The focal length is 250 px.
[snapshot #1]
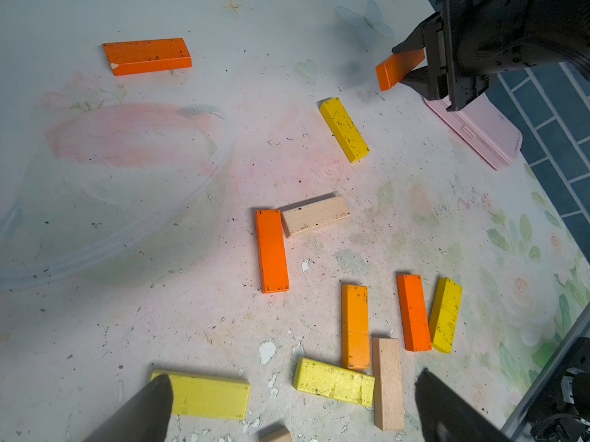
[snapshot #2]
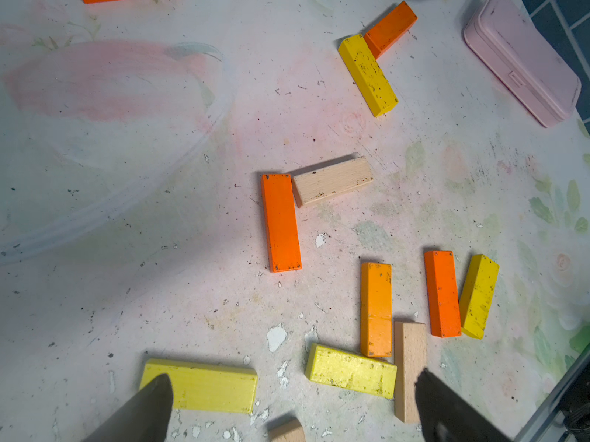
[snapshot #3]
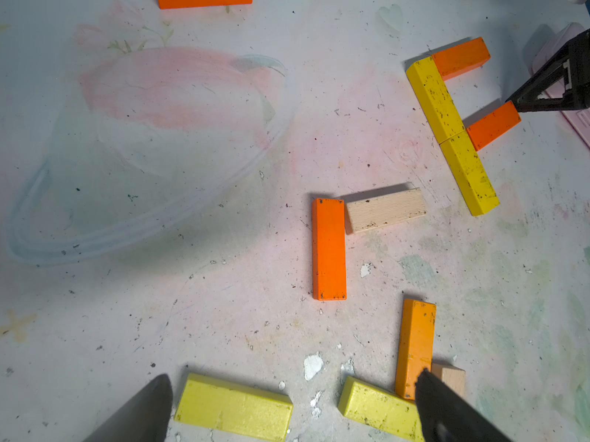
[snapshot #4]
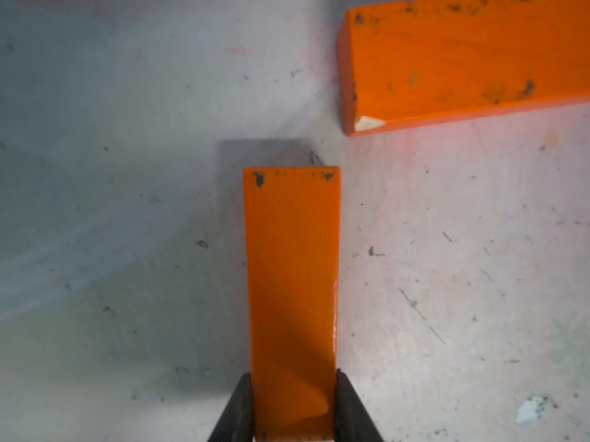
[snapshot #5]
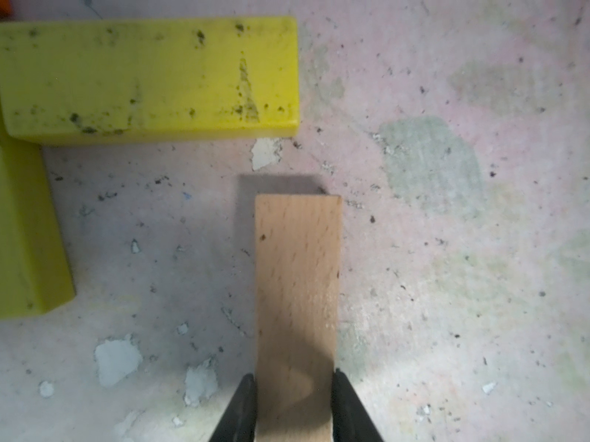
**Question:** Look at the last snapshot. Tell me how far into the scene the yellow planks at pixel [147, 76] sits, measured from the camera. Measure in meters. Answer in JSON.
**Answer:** {"estimate_m": 0.077}

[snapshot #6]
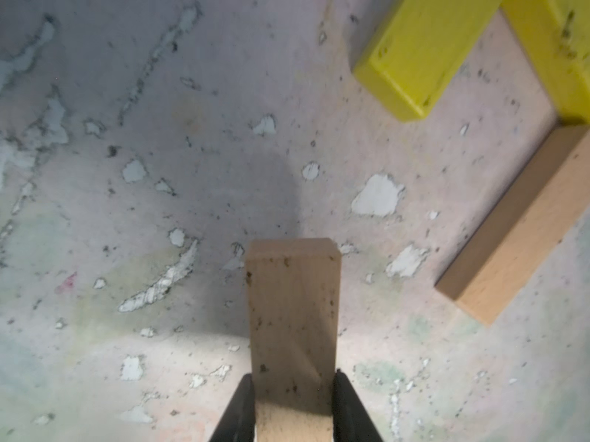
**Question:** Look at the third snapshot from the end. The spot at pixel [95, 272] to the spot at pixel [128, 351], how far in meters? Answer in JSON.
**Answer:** {"estimate_m": 0.030}

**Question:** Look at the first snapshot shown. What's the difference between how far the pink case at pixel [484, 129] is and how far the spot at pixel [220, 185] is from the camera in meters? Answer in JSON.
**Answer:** {"estimate_m": 0.140}

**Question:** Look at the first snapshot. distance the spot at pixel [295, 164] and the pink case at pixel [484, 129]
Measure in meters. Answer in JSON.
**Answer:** {"estimate_m": 0.348}

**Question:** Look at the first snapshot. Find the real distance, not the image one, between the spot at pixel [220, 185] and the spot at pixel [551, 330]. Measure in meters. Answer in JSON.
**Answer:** {"estimate_m": 0.555}

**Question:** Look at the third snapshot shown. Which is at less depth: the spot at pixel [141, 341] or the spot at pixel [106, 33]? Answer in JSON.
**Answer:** {"estimate": "spot at pixel [141, 341]"}

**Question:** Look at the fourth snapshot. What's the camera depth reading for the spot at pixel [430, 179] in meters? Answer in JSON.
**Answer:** {"estimate_m": 0.087}

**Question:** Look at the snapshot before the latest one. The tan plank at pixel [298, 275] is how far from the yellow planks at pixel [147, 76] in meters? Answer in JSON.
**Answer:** {"estimate_m": 0.073}

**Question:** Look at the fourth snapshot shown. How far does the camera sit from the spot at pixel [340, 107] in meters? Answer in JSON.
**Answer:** {"estimate_m": 0.083}

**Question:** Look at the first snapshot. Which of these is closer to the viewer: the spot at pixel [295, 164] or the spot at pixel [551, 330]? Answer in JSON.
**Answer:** {"estimate": "spot at pixel [295, 164]"}

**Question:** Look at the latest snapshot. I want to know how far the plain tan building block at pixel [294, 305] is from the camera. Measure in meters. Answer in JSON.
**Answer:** {"estimate_m": 0.074}

